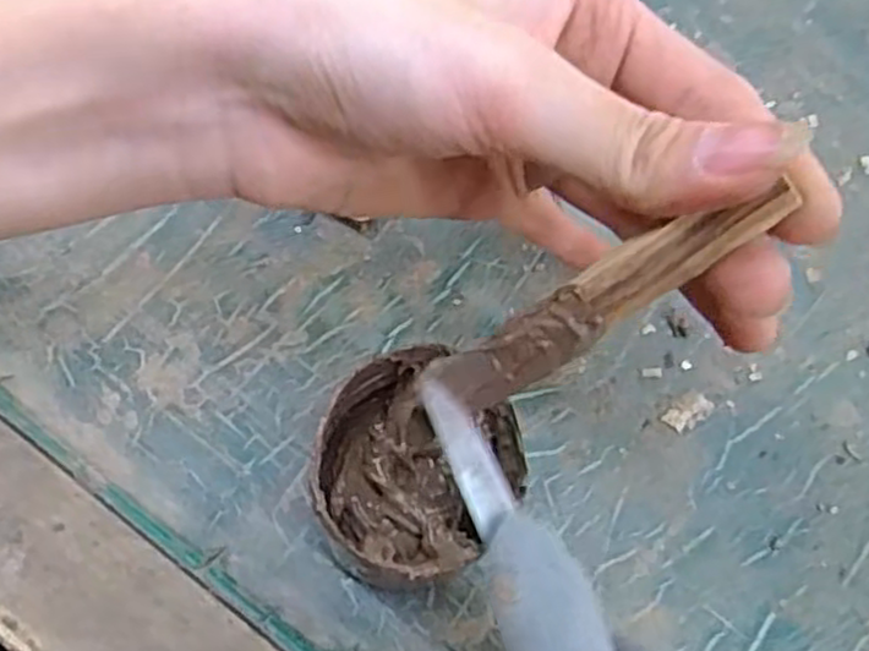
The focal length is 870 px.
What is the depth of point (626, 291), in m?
0.162
